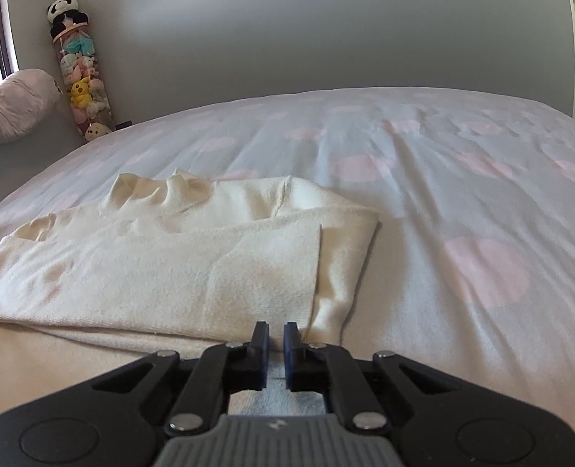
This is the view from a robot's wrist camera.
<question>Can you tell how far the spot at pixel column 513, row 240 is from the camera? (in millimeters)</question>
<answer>191 mm</answer>
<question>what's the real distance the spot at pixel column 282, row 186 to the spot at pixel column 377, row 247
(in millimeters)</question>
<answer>125 mm</answer>
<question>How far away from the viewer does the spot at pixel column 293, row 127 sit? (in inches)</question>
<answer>20.3 in</answer>
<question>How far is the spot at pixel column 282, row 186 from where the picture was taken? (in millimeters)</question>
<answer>300 mm</answer>
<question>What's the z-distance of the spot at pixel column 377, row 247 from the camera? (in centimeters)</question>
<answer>21.0 cm</answer>
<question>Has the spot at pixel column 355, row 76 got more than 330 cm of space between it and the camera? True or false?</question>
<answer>false</answer>
